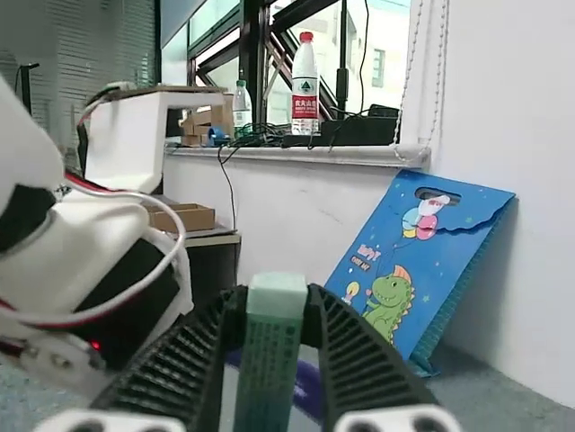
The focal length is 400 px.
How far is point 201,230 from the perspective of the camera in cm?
118.9

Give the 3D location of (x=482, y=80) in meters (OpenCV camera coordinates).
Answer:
(0.227, -0.166, 0.497)

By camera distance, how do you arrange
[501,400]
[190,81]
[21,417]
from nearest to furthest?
[21,417]
[501,400]
[190,81]

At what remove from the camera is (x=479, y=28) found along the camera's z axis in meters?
0.503

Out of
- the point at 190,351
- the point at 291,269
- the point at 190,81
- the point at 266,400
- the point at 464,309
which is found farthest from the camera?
the point at 190,81

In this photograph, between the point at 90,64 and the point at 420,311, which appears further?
the point at 90,64

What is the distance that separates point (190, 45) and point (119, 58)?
64.7 centimetres

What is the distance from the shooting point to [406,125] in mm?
602

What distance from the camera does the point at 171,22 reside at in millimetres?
2215

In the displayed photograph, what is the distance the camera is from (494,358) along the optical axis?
1.634 feet

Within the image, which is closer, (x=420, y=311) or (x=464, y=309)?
(x=420, y=311)

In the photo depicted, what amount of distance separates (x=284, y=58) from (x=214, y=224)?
62.1cm

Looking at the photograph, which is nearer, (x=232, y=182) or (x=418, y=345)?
(x=418, y=345)

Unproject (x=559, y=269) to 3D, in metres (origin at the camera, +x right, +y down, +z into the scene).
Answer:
(0.275, 0.055, 0.425)

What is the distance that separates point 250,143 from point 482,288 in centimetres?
74.5

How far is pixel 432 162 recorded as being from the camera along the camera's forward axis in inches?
21.95

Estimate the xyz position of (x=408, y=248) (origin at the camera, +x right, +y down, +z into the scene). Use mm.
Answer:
(144, 42, 523)

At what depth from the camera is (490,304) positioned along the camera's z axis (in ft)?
1.627

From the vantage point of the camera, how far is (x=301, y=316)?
120 mm

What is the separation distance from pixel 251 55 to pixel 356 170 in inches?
37.56

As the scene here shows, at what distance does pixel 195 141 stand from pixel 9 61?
1571 mm

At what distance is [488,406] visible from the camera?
1.400 feet

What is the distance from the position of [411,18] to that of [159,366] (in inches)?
25.00
